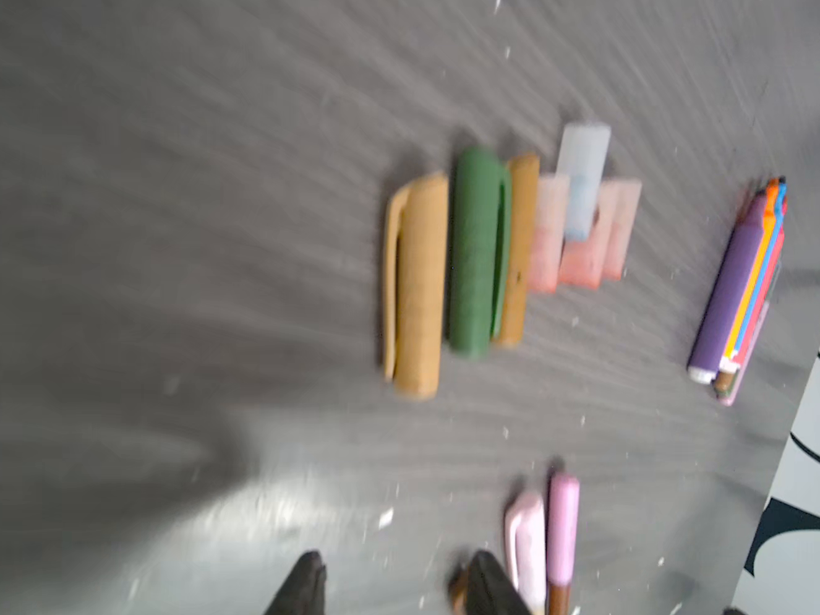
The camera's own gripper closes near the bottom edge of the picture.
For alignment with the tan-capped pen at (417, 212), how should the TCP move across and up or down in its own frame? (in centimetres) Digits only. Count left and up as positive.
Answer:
(-0.8, 6.7)
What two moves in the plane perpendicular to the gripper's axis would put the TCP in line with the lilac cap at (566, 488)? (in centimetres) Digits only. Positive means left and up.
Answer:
(-8.2, -5.7)
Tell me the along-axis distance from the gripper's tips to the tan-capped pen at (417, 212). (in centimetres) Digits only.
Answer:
5.2
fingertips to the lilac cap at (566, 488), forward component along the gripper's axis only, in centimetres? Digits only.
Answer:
8.2
